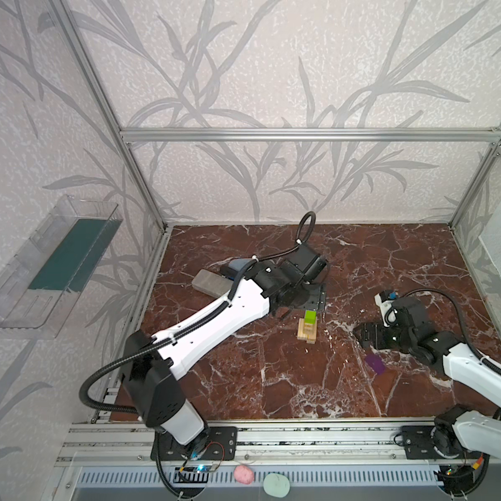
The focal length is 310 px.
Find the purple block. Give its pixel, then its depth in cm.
(374, 360), 88.6 cm
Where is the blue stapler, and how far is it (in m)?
(228, 272), 1.046 m
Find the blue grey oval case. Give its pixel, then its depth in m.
(237, 264), 1.075 m
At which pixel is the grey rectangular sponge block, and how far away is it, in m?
(211, 283), 1.023 m
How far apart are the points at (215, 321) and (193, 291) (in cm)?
61.0
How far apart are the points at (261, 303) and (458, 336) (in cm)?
41.0
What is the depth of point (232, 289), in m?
0.514
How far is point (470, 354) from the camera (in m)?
0.570
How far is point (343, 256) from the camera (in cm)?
114.1
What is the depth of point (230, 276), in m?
1.038
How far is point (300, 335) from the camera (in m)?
0.910
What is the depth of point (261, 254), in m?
1.149
